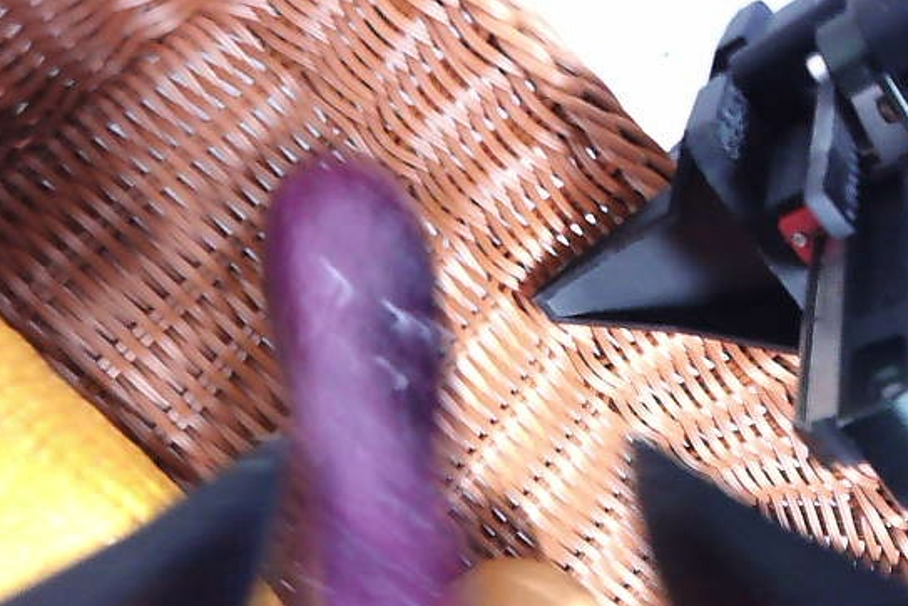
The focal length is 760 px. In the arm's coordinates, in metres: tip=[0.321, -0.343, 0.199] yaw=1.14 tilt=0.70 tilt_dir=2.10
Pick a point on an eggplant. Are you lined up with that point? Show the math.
Eggplant: at (355, 405)
Going straight down, the gripper lands at: (452, 461)
Error right in the image ~ -0.018 m
Error up in the image ~ 0.009 m
Image right, in the arm's axes = (cos(yaw), sin(yaw)) = (cos(1.14), sin(1.14)) = (0.418, 0.909)
Image up, in the arm's axes = (-sin(yaw), cos(yaw)) = (-0.909, 0.418)
Move = error right * image right + error up * image up = -0.018 * (0.418, 0.909) + 0.009 * (-0.909, 0.418) = (-0.016, -0.013) m
New position = tip + move = (0.321, -0.343) + (-0.016, -0.013) = (0.305, -0.356) m
Length of the move = sqrt((-0.016)**2 + (-0.013)**2) = 0.021 m
Lined up (within 0.02 m)? 0.021 >= 0.02, so no
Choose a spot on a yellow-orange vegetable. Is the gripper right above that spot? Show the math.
Yellow-orange vegetable: at (9, 457)
Going straight down, the gripper lands at: (452, 461)
Error right in the image ~ -0.073 m
Error up in the image ~ 0.001 m
Image right, in the arm's axes = (cos(yaw), sin(yaw)) = (cos(1.14), sin(1.14)) = (0.418, 0.909)
Image up, in the arm's axes = (-sin(yaw), cos(yaw)) = (-0.909, 0.418)
Move = error right * image right + error up * image up = -0.073 * (0.418, 0.909) + 0.001 * (-0.909, 0.418) = (-0.031, -0.066) m
New position = tip + move = (0.321, -0.343) + (-0.031, -0.066) = (0.290, -0.409) m
Length of the move = sqrt((-0.031)**2 + (-0.066)**2) = 0.073 m
Lined up (within 0.02 m)? 0.073 >= 0.02, so no
